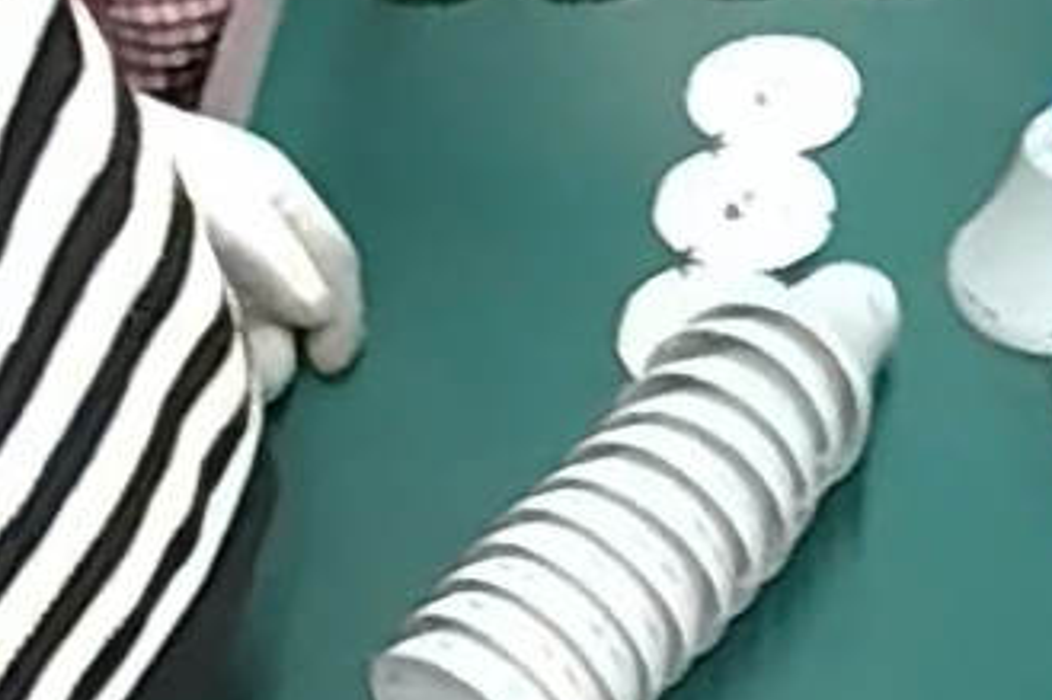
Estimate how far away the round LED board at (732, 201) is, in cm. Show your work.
Edges: (651, 209), (836, 209)
Real span ~ 6.7 cm
Span in pixels = 836 - 651 = 185 px
Focal length ~ 2000 px
Distance = focal length * real span / span in pixels = 2000 * 6.7 / 185 = 72.4 cm
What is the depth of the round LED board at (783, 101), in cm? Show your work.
Edges: (684, 93), (862, 93)
Real span ~ 6.8 cm
Span in pixels = 862 - 684 = 178 px
Distance = focal length * real span / span in pixels = 2000 * 6.8 / 178 = 76.4 cm
